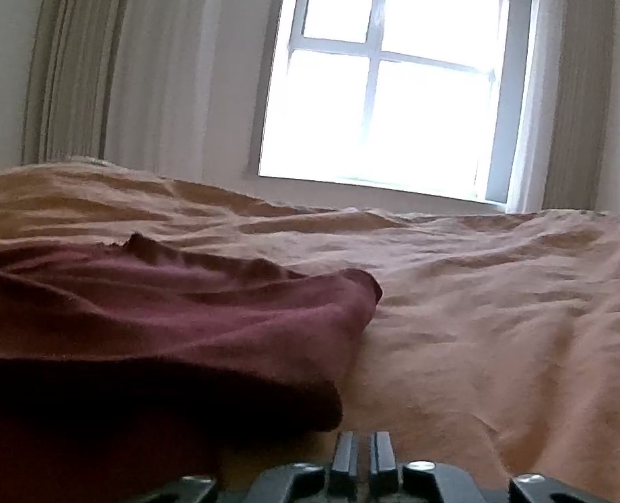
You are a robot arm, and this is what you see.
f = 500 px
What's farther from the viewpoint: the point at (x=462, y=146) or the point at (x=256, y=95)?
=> That's the point at (x=462, y=146).
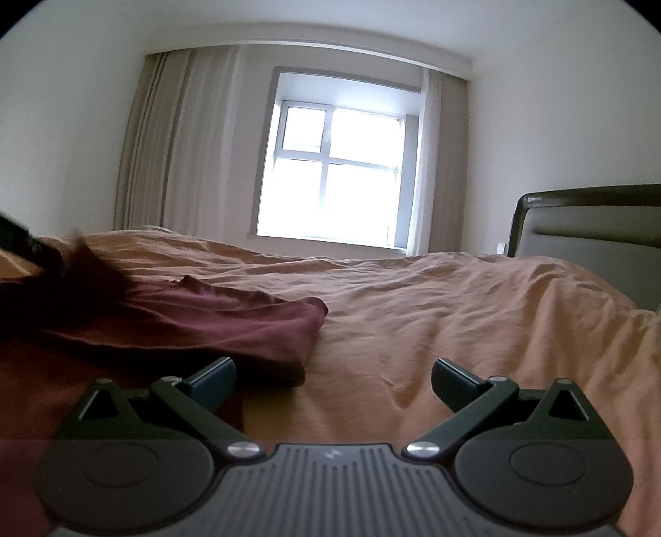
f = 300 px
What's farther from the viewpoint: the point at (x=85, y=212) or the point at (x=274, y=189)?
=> That's the point at (x=274, y=189).
